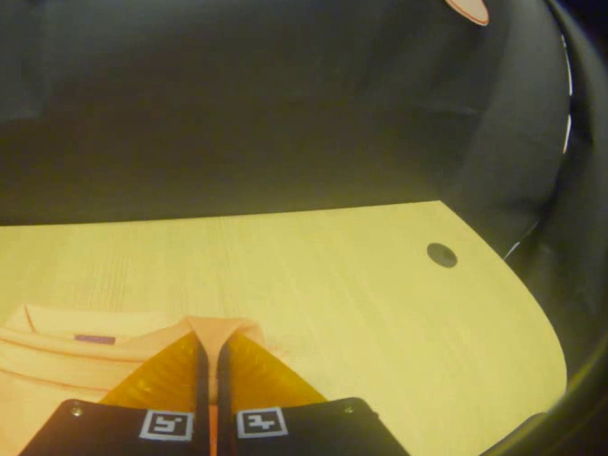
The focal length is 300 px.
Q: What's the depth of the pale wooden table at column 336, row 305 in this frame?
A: Roughly 0.295m
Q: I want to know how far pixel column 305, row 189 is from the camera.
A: Roughly 0.385m
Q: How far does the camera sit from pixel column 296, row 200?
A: Roughly 0.396m
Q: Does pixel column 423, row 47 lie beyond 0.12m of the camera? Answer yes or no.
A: Yes
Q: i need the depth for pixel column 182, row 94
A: Roughly 0.233m
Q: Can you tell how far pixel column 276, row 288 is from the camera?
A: Roughly 0.295m
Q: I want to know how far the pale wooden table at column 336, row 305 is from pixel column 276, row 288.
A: Roughly 0.066m
